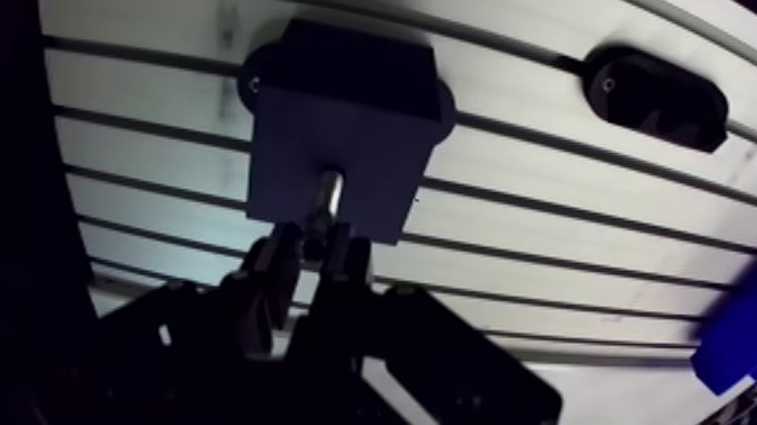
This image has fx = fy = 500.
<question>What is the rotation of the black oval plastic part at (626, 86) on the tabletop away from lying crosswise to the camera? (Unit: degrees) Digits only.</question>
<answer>0</answer>
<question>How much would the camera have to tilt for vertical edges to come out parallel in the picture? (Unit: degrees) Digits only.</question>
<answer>46</answer>
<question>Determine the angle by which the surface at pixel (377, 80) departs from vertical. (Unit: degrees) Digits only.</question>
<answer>1</answer>
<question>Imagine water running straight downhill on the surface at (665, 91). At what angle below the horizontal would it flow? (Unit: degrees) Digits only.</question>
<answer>75</answer>
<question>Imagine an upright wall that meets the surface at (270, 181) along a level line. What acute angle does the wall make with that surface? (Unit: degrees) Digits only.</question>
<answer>89</answer>
